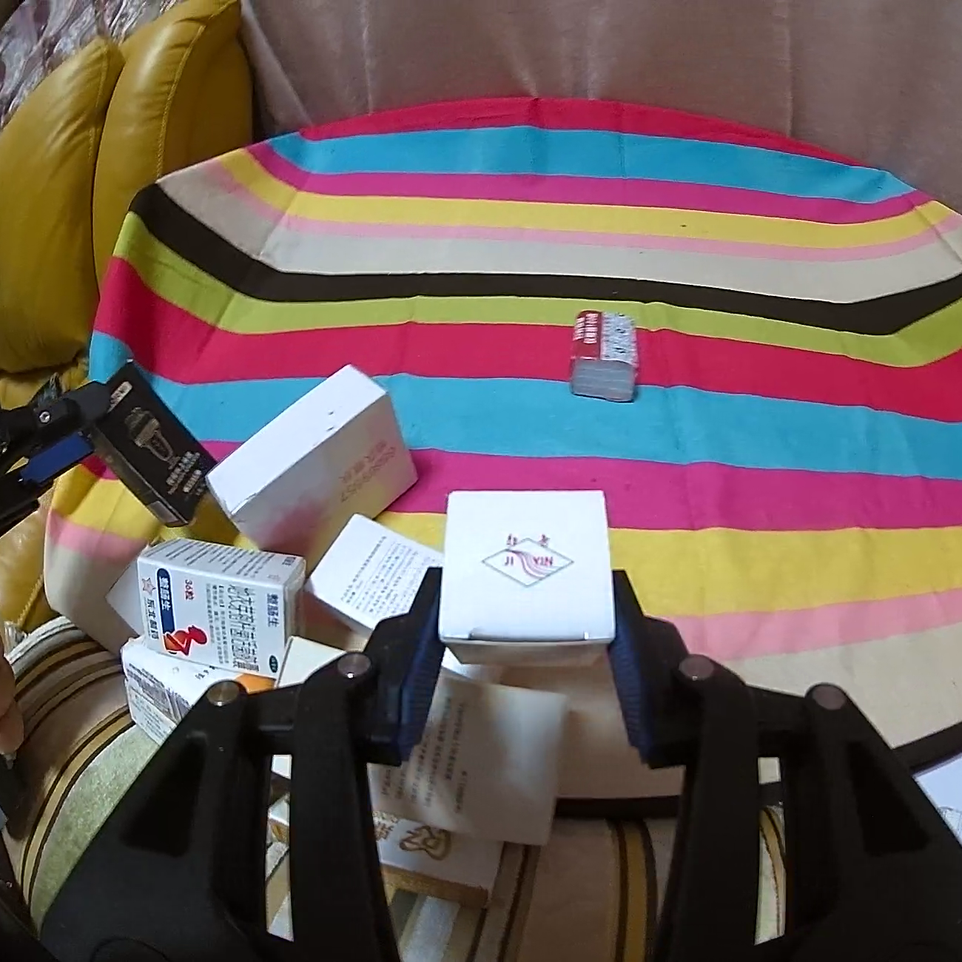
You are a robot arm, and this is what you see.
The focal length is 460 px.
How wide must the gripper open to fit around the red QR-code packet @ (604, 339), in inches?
1.5 inches
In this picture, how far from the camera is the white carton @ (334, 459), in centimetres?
18.3 centimetres
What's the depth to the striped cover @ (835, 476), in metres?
0.231 metres
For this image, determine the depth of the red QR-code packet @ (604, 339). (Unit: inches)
10.5 inches
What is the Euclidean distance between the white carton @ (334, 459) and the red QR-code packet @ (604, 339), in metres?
0.170 metres
